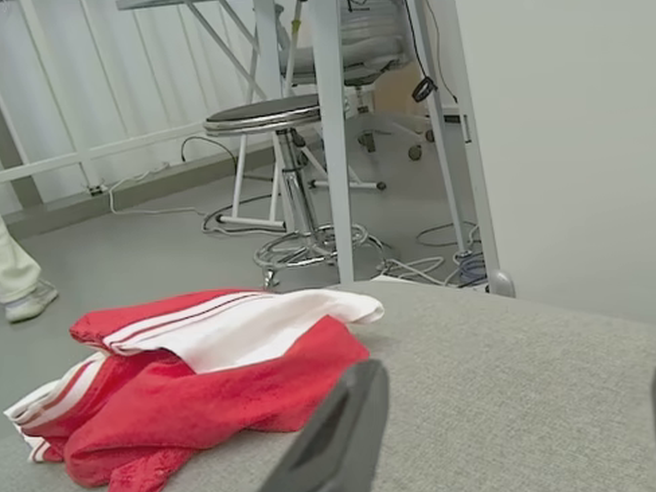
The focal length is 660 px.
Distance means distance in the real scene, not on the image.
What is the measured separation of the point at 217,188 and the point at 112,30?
0.760 m

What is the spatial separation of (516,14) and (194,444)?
55.6 cm

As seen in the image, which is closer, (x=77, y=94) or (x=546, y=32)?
(x=546, y=32)

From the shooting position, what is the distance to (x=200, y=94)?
11.166 ft

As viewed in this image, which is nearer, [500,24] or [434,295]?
[434,295]

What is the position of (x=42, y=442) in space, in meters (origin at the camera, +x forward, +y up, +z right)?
(0.480, -0.133, -0.186)

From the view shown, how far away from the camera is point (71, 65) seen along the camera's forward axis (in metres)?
3.083

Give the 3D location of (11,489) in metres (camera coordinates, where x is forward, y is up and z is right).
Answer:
(0.454, -0.155, -0.195)

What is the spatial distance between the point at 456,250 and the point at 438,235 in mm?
172

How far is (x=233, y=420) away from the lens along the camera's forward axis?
0.399 metres

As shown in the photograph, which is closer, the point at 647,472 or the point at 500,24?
the point at 647,472

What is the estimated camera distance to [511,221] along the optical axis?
83.5cm

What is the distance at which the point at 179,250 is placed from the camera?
2.344 meters

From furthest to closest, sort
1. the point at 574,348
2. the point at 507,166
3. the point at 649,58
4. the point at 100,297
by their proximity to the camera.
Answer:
1. the point at 100,297
2. the point at 507,166
3. the point at 649,58
4. the point at 574,348

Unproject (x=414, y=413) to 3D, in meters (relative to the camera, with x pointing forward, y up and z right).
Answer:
(0.384, -0.099, 0.050)

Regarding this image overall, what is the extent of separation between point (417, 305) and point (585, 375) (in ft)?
0.680

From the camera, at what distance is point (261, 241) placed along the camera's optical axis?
2238 millimetres

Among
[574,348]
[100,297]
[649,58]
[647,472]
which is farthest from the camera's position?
[100,297]

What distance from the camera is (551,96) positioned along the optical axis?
71.0 centimetres

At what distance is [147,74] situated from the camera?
3253mm

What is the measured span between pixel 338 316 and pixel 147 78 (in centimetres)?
298.5

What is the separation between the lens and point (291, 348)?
0.432 metres

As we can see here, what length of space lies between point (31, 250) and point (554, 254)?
245.9 centimetres
